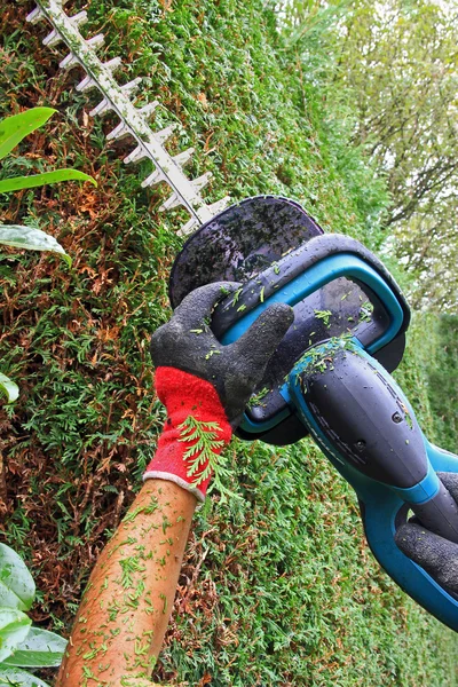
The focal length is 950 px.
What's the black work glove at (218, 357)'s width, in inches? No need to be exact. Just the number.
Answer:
4
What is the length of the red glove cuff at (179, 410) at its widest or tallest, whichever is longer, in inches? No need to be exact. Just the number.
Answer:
4
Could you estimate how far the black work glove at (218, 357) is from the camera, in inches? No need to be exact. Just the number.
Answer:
33
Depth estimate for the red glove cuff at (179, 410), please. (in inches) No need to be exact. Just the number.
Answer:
33
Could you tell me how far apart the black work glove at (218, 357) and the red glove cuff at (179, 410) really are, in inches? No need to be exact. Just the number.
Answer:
2
